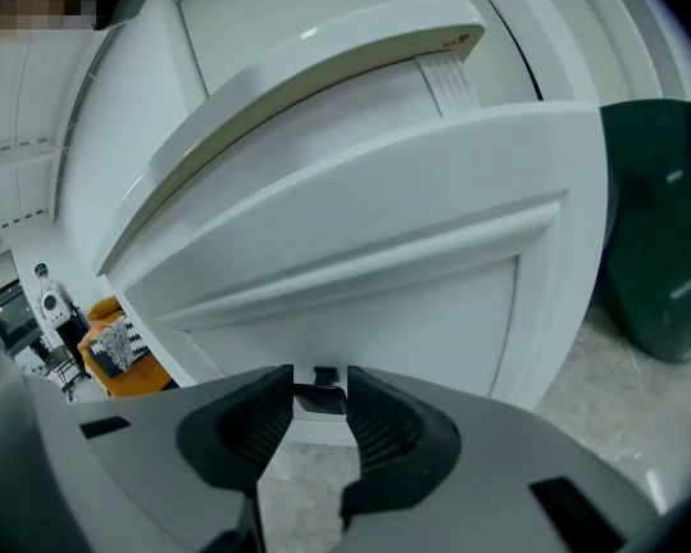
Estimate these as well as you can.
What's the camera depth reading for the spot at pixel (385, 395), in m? 0.070 m
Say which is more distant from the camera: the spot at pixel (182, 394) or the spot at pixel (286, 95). The spot at pixel (286, 95)
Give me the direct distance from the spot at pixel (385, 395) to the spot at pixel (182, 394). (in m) 0.077 m
